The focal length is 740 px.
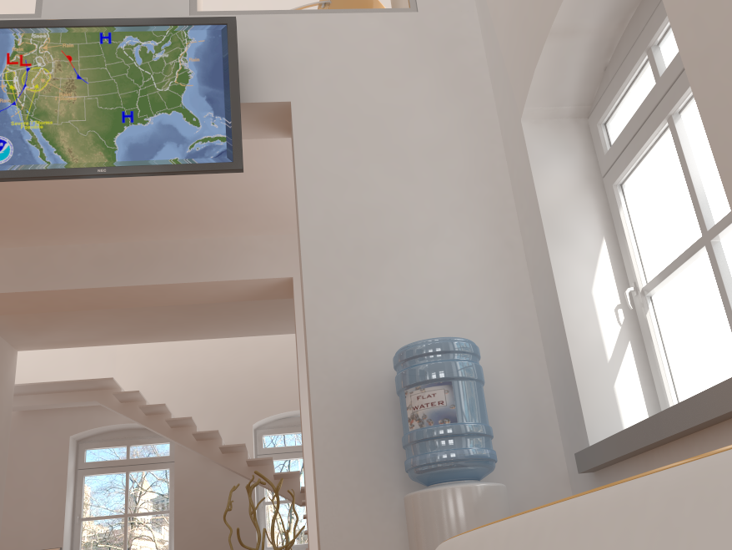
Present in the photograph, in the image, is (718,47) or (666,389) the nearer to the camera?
(718,47)

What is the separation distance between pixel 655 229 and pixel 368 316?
1413 millimetres

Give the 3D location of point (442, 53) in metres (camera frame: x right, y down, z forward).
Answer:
(0.43, -1.25, 4.17)

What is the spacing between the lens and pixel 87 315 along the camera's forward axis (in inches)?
302

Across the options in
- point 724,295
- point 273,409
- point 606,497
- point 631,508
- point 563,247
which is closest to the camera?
point 631,508

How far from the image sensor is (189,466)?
935 cm

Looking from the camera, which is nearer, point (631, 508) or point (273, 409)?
point (631, 508)

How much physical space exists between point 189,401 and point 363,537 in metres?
6.94

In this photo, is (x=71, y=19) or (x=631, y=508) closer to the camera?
(x=631, y=508)

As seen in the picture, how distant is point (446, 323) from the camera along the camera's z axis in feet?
11.6

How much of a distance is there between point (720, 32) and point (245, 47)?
2.69 m

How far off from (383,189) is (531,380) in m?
1.20

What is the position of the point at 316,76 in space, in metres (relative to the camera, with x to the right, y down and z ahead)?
(-0.27, -1.09, 4.04)

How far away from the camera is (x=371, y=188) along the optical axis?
3792 millimetres

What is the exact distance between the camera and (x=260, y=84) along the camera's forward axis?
13.1ft

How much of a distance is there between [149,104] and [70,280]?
2829 millimetres

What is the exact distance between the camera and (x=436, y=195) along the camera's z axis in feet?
12.5

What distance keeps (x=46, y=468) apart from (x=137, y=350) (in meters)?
1.80

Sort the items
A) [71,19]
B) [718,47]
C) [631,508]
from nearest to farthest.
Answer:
[631,508], [718,47], [71,19]

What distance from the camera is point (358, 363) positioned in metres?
3.43

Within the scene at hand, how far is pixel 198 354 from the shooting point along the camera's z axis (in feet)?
32.5

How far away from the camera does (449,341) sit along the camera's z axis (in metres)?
3.04

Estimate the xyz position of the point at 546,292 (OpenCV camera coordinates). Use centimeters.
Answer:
(84, 8, 345)
